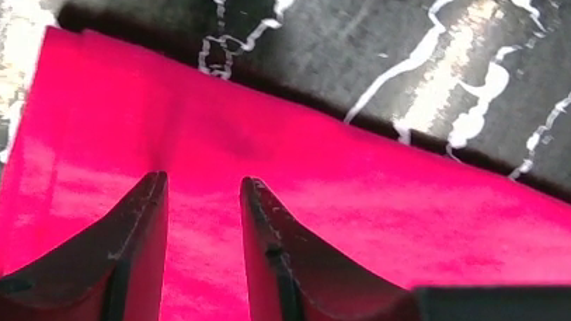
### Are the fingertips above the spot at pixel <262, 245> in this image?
Yes.

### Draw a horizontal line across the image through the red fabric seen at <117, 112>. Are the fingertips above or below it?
The fingertips appear below the red fabric seen at <117, 112> in the image.

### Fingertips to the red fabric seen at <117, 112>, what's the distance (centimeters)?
3.1cm, roughly.

